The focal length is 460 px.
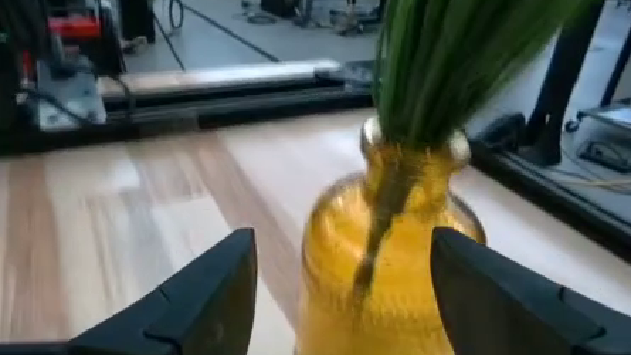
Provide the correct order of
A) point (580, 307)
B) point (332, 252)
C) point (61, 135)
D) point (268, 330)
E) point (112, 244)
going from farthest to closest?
point (61, 135), point (112, 244), point (268, 330), point (332, 252), point (580, 307)

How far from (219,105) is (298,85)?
11.1cm

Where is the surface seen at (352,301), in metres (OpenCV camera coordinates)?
(0.012, 0.040, 0.149)

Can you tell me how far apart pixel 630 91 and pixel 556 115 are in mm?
1077

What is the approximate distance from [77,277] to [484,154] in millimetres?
334

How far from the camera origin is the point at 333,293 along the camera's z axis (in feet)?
0.500

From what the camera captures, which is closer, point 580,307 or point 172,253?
point 580,307

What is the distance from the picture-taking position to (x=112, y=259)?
272 millimetres

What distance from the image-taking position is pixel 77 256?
271 mm

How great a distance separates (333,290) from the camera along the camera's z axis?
0.152 meters

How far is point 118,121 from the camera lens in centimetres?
39.6

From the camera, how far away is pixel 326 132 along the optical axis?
458 millimetres

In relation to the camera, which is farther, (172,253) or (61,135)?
(61,135)

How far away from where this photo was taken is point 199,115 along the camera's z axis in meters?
0.433

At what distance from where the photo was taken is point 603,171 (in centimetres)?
245.1

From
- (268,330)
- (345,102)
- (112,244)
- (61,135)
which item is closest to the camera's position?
(268,330)

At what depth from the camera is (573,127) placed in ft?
9.470

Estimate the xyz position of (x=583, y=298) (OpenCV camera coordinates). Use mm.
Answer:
(41, 19, 71)

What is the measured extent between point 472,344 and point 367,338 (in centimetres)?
7.1

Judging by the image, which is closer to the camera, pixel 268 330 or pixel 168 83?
pixel 268 330

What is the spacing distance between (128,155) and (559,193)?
350 millimetres

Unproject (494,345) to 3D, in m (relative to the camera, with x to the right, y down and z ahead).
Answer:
(0.030, 0.028, 0.078)
